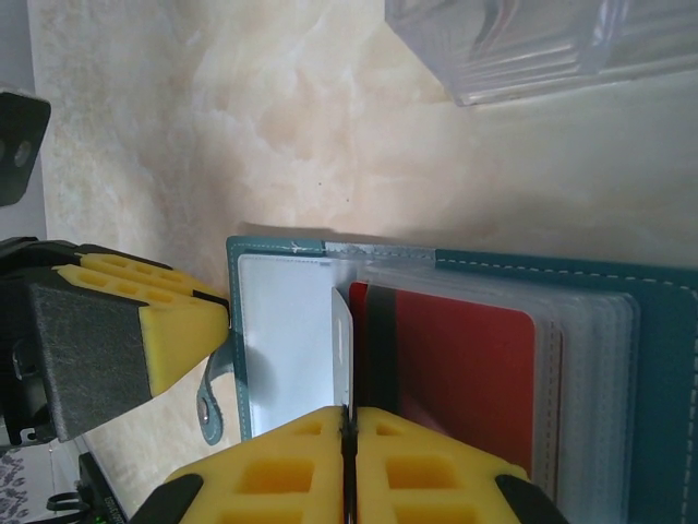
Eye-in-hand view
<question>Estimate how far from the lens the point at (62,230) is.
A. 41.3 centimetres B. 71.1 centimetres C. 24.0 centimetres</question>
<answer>A.</answer>
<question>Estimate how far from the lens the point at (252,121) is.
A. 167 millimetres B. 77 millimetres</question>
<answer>A.</answer>
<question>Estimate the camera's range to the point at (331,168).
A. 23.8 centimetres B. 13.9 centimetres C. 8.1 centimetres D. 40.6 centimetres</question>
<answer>B.</answer>
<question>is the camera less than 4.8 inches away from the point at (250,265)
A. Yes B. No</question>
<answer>B.</answer>
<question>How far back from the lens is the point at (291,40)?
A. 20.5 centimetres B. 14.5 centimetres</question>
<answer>B.</answer>
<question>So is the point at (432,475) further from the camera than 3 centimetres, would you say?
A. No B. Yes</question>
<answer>B.</answer>
